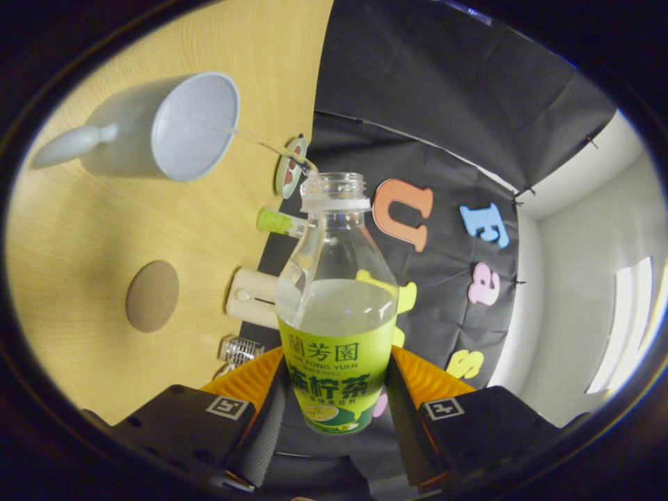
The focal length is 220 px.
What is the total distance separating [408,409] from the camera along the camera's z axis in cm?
6.6

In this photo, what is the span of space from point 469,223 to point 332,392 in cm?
114.3

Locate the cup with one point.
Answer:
[167, 129]

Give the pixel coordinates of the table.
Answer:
(98,229)

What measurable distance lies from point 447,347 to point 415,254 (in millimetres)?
536

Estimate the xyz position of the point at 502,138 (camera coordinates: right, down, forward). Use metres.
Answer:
(0.846, -0.667, 0.740)

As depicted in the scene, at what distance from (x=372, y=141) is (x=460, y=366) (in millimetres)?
1331

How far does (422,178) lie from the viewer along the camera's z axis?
95.4 cm

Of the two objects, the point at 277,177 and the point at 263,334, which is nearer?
the point at 277,177

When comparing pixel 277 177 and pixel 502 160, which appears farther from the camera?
pixel 502 160

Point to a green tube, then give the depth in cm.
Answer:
[276,222], 54.2 cm

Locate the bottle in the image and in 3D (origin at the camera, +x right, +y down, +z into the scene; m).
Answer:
(337, 299), at (0.001, 0.023, 0.090)

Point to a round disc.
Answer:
(289, 167)

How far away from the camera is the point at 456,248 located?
3.091ft

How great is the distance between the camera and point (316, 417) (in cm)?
10.5

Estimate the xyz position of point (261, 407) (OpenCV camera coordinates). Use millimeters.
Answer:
(-30, 73, 66)

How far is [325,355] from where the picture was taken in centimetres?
8.9

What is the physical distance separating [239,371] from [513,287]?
1422 millimetres

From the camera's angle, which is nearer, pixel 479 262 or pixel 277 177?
pixel 277 177

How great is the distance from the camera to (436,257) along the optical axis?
3.004ft

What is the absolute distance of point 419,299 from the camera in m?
0.87

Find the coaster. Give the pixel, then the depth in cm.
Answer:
(152, 296), 20.0 cm

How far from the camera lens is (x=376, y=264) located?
9.9cm
